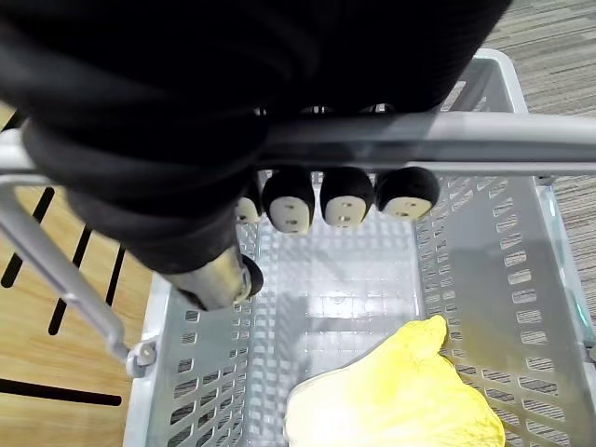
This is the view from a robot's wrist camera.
Looking at this photo, what's the depth of pixel (213, 299)? [cm]
Answer:
About 9.4 cm from the camera.
Judging from the image, how far is the basket at (548, 278) from pixel (463, 123)? [cm]
Answer:
15.8 cm
quick check: pixel (287, 365) or the basket at (548, 278) closer to cam?
Answer:
Should be the basket at (548, 278).
For this image, determine the depth of pixel (463, 123). [cm]
Answer:
The camera is 7.4 cm from pixel (463, 123).
I'd like to know the distance between pixel (466, 57) and pixel (548, 220). [cm]
Answer:
Looks like 16.9 cm.
How far does the camera sit from pixel (411, 289)? [cm]
Answer:
Roughly 33.7 cm.
how far away is pixel (466, 57) from the camera in this shot
[cm]
Answer:
Somewhere near 6.0 cm.
Judging by depth only, is pixel (548, 220) nearer to the viewer than pixel (226, 164)?
Answer:
No.
